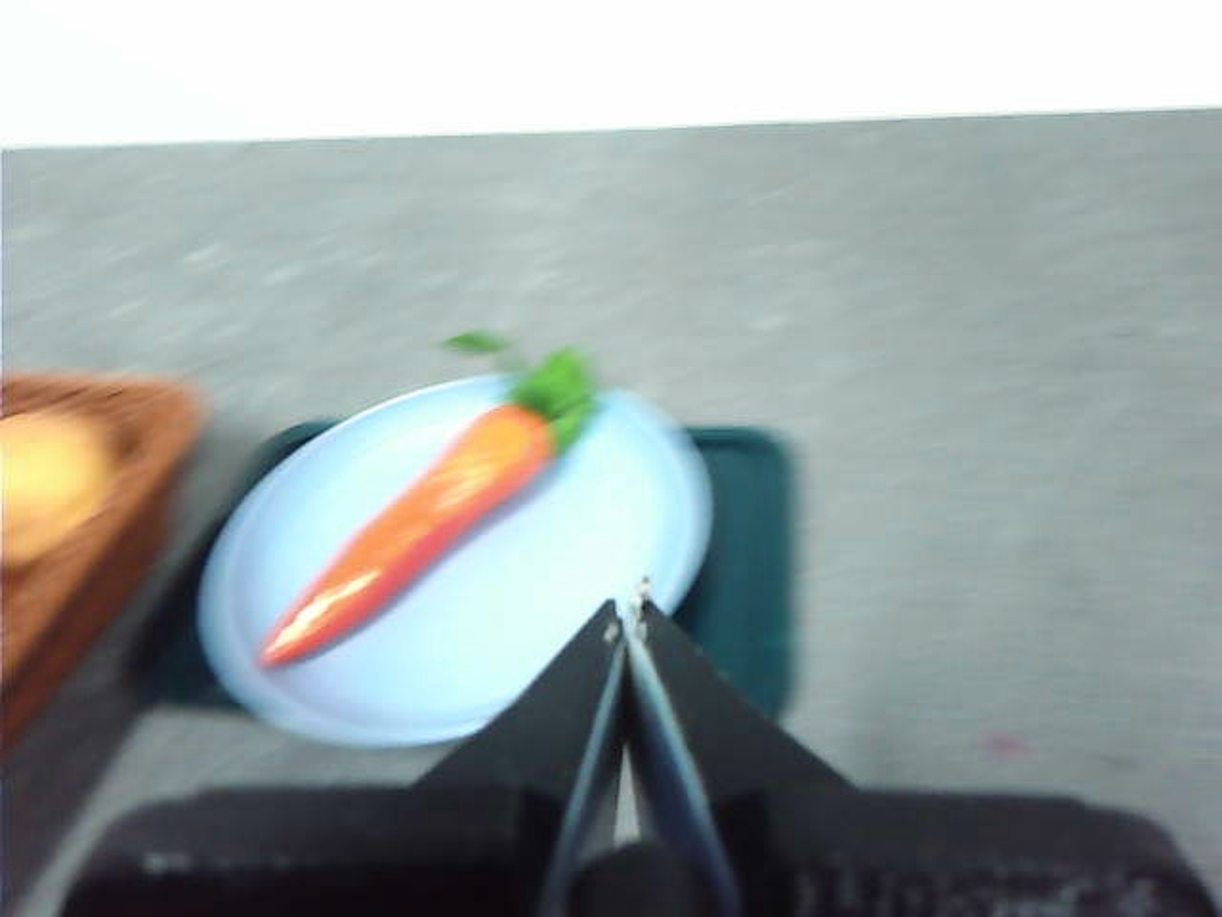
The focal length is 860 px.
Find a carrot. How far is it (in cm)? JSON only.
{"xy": [516, 438], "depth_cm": 37.4}
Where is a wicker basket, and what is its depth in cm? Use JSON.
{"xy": [65, 597], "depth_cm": 31.5}
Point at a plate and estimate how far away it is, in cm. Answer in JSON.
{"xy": [617, 514], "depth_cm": 38.0}
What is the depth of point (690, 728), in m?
0.089
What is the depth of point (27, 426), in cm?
37.4
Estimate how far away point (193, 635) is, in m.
0.360
